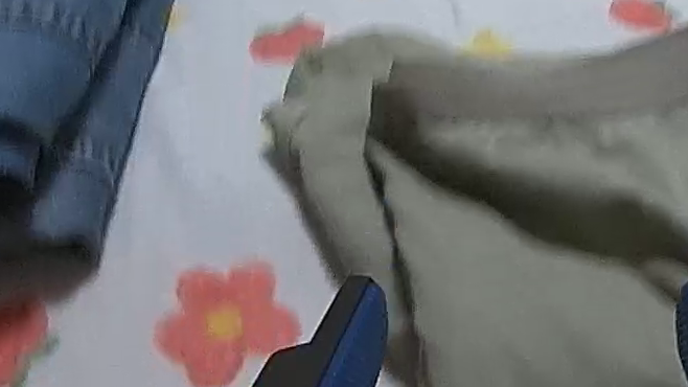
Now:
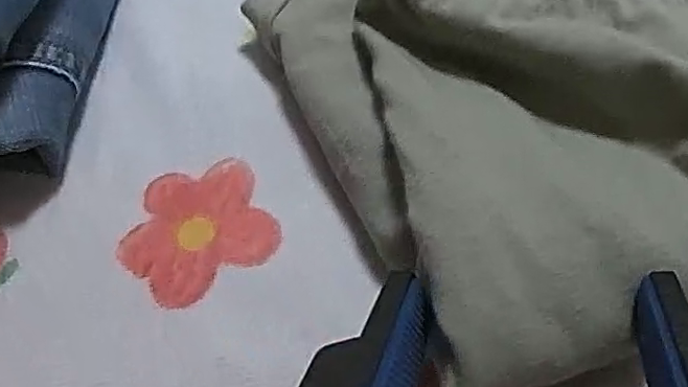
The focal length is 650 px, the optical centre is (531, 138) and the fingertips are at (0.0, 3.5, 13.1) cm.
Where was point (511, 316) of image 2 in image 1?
out of view
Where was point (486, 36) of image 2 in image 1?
[482, 168]
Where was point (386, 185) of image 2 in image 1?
[394, 292]
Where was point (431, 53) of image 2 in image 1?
[434, 175]
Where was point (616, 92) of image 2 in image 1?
[595, 218]
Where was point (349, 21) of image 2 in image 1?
[361, 139]
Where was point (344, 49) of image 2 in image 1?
[357, 166]
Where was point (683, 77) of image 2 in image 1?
[654, 207]
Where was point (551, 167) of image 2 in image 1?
[537, 282]
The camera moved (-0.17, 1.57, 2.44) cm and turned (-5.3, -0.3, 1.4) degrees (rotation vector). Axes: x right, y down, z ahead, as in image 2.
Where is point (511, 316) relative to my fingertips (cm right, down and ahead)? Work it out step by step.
Match in image 1: out of view, so can't triangulate
Estimated depth ≈ 11.7 cm
Right of the camera = (x − centre x) × depth / focal length = (511 − 531) × 11.7 / 650 = -0.4 cm
Down from the camera = (y − centre y) × depth / focal length = (316 − 138) × 11.7 / 650 = 3.2 cm
From the fingertips = (right, down, depth) − fingertips = (-0.4, 3.2, 11.7) − (0.0, 3.5, 13.1) = (-0.4, -0.3, -1.4) cm
Is that point where the fingertips would close? yes
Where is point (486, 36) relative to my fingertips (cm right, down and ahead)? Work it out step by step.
Match in image 1: (482, 168)
Lens distortion: small
With the camera's turn undone = (482, 168) rotated by (5.3, 0.3, -1.4) degrees = (485, 109)
Shift in y = 109 − 36 = 73 px
Pixels from centre = 109 − 138 = -29 px
Depth = (focal length × move down − pixels from centre × move ahead) / shift = (650 × 1.57 − (-29) × 2.44) / 73 = (1020.5 − (-70.76)) / 73 = 1091.26 / 73 = 14.9 cm
Right of the camera = (x − centre x) × depth / focal length = (486 − 531) × 14.9 / 650 = -1.0 cm
Down from the camera = (y − centre y) × depth / focal length = (36 − 138) × 14.9 / 650 = -2.3 cm
From the fingertips = (right, down, depth) − fingertips = (-1.0, -2.3, 14.9) − (0.0, 3.5, 13.1) = (-1.0, -5.8, 1.8) cm
Is that point where the fingertips would close? no
